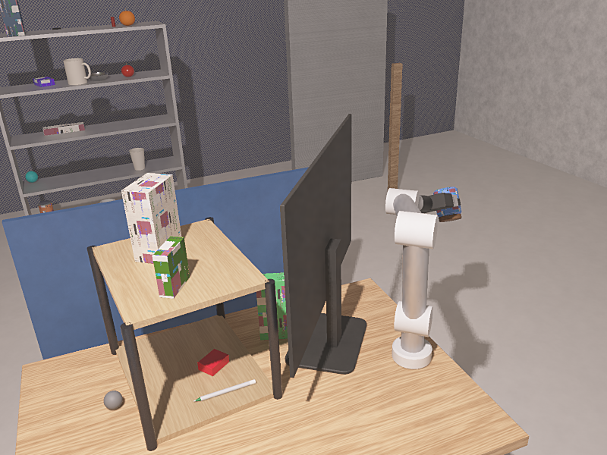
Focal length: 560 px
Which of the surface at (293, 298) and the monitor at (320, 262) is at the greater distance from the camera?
The monitor at (320, 262).
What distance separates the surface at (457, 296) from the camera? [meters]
2.67 m.
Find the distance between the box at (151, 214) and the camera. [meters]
1.14 m.
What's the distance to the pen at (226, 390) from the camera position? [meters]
1.23 m.
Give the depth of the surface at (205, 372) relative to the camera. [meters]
1.30 m.
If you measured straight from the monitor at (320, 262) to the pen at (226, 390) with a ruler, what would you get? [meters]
0.35 m.
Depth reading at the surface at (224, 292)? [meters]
1.08 m.
